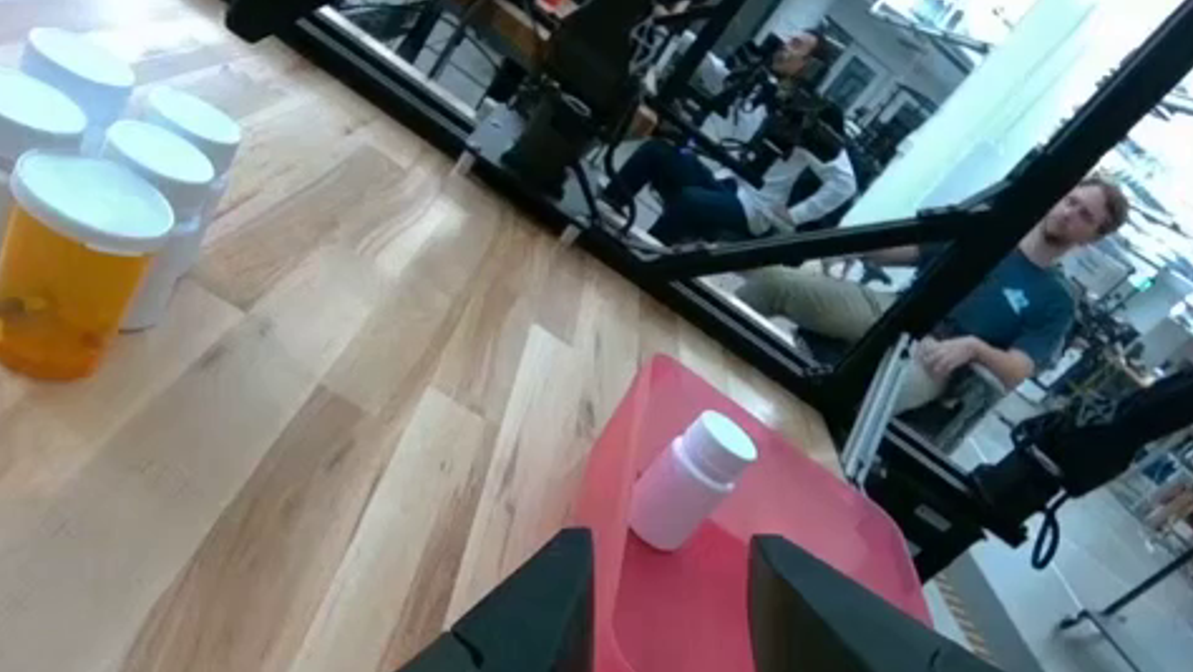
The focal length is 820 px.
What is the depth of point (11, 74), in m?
0.272
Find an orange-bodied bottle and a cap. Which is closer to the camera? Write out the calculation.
Orange-bodied bottle: pixel (89, 217), depth ≈ 25.1 cm
Cap: pixel (144, 147), depth ≈ 29.1 cm
Compare the depths: 25.1 < 29.1
Closer to the camera: orange-bodied bottle
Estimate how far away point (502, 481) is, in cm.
40.5
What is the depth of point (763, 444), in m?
0.486
